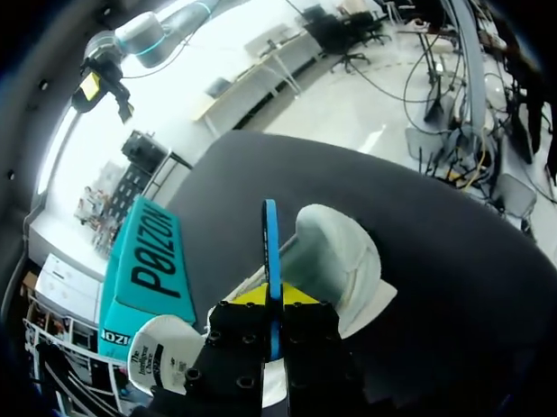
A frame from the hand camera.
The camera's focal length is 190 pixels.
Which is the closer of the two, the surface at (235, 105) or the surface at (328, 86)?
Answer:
the surface at (328, 86)
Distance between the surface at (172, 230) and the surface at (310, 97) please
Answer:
241 centimetres
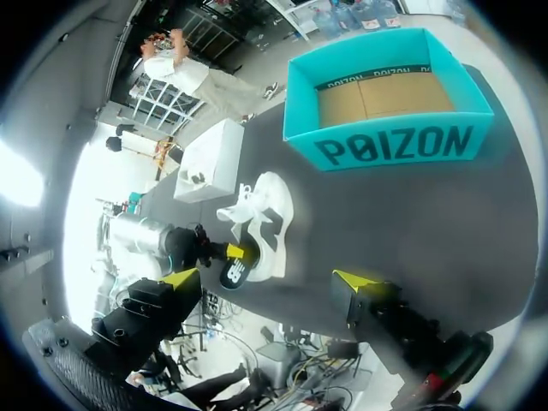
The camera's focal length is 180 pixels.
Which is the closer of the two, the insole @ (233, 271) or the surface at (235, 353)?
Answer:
the insole @ (233, 271)
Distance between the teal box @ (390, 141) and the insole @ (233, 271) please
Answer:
41 centimetres
